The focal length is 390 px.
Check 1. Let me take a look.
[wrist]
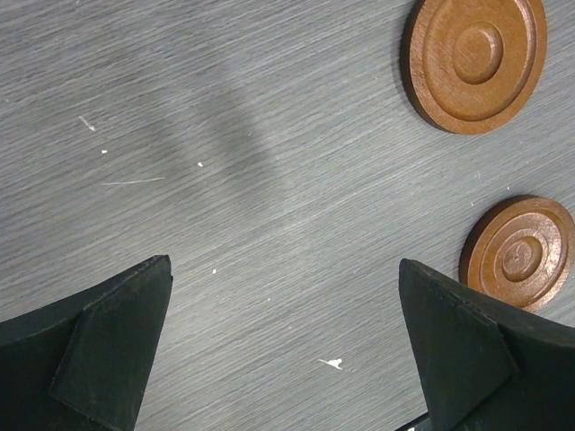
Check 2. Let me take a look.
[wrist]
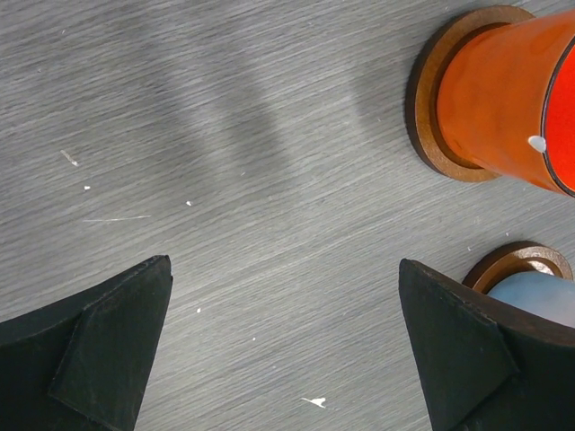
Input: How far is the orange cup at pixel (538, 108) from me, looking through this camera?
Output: approx. 16.4 cm
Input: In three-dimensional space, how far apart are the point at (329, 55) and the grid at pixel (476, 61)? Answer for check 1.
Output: approx. 10.5 cm
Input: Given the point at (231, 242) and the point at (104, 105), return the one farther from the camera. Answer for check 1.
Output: the point at (231, 242)
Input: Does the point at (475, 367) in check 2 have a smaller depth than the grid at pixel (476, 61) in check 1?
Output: yes
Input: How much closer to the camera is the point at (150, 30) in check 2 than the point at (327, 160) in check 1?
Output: 6.3 cm
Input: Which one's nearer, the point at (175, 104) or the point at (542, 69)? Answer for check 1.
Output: the point at (175, 104)
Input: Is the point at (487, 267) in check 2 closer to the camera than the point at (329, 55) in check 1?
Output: no
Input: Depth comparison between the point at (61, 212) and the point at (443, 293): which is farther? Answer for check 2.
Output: the point at (61, 212)
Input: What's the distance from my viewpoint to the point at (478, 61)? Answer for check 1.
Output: approx. 26.6 cm
